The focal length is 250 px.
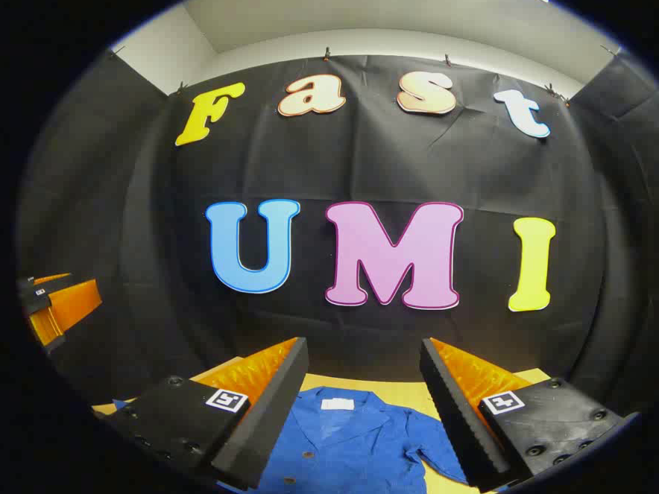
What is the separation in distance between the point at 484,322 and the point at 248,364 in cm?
64.7

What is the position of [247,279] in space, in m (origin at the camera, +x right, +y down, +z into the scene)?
(-0.256, 0.115, 0.710)

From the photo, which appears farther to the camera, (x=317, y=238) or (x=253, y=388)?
(x=317, y=238)

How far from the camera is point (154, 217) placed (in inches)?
28.64

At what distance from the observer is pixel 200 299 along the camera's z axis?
78.2 cm

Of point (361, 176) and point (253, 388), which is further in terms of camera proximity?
point (361, 176)

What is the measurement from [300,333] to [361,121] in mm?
759

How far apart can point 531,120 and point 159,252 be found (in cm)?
147.9

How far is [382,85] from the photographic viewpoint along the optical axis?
65.0cm

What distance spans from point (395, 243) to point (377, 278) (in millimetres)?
112

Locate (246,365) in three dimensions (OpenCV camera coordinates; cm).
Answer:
(-4.5, 6.9, 10.5)

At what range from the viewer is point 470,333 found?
0.539 m

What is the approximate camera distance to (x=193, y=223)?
2.530 ft

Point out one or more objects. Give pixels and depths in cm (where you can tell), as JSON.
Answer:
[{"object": "white tag", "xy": [338, 403], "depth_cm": 48.6}, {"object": "table", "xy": [408, 393], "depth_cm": 52.9}, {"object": "sleeve", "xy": [437, 449]}, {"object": "garment", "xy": [349, 449]}]

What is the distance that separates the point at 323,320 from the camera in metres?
0.656

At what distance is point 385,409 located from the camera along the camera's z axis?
0.421 m

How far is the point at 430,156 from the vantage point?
583 millimetres

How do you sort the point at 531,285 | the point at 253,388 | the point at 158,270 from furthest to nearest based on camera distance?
the point at 158,270 → the point at 531,285 → the point at 253,388
